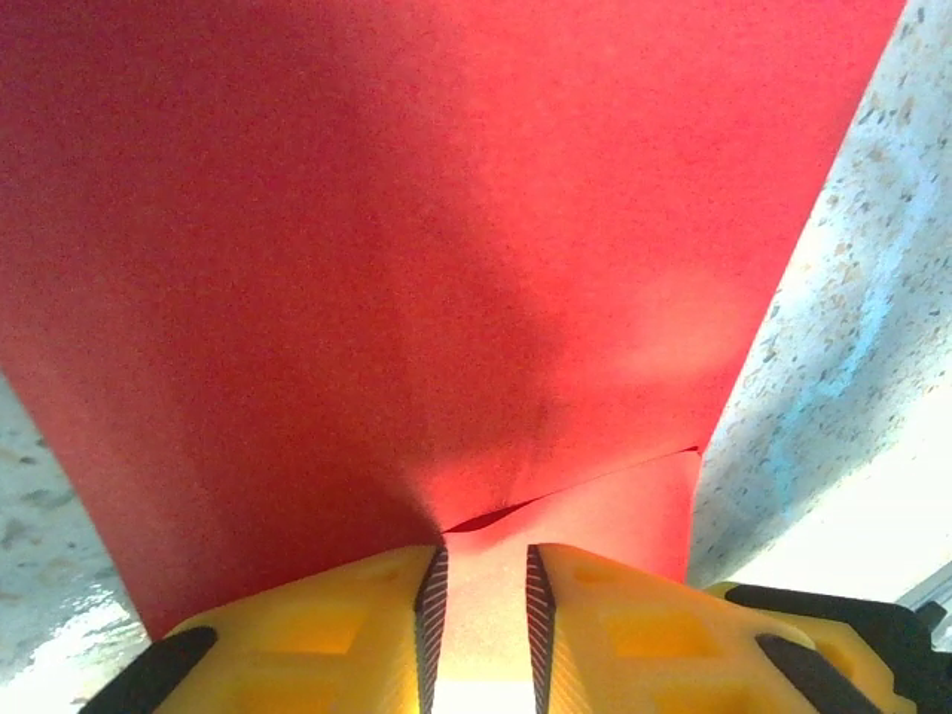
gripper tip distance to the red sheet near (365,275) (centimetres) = 6
